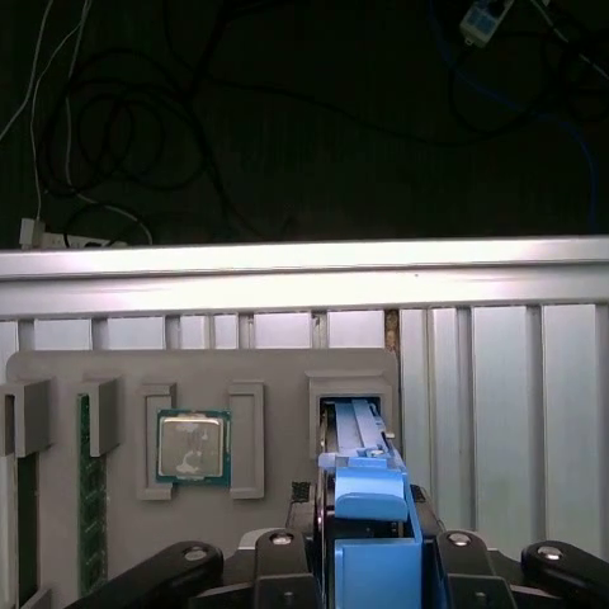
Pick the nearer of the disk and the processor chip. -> disk
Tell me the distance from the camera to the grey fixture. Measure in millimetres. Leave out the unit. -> 268
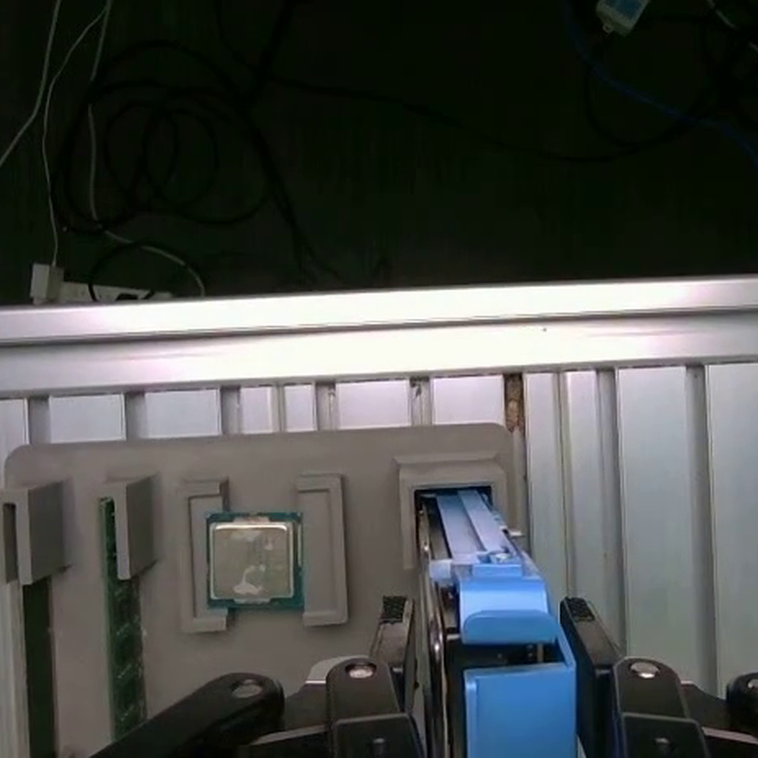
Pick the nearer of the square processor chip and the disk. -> disk
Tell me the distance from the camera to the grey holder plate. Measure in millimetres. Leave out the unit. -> 266
